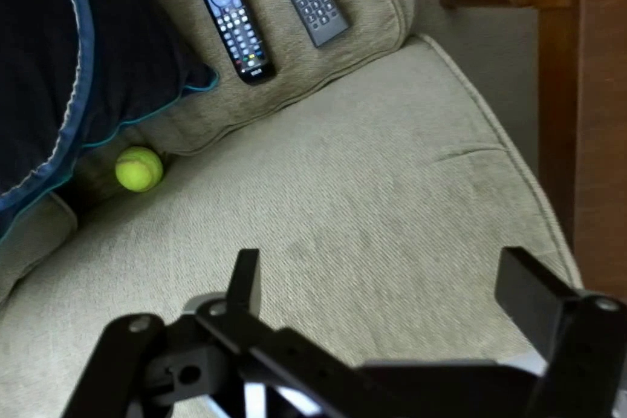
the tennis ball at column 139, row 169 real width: 6.7 cm
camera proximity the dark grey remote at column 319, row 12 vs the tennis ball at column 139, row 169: the dark grey remote
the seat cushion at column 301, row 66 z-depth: 58.3 cm
